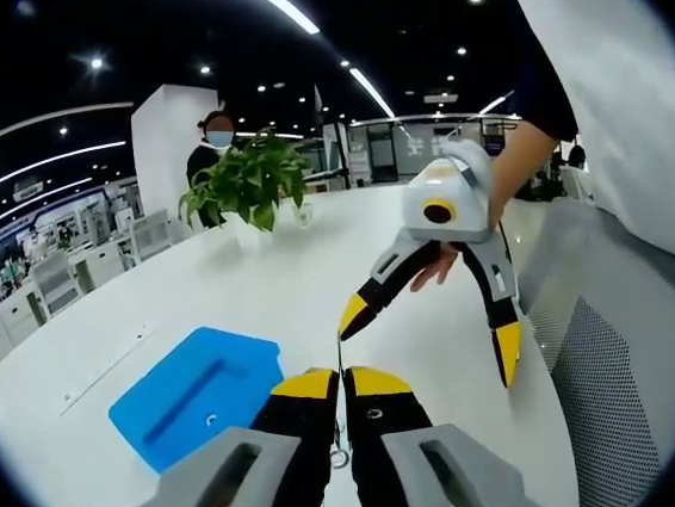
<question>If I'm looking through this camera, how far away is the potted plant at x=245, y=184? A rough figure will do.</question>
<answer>0.59 m.</answer>
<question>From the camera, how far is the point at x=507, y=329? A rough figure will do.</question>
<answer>0.15 m.</answer>
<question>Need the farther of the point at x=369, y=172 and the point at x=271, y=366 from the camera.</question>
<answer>The point at x=369, y=172.</answer>
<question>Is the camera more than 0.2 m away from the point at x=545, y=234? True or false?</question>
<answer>True.</answer>
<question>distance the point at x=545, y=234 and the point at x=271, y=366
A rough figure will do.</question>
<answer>0.40 m.</answer>
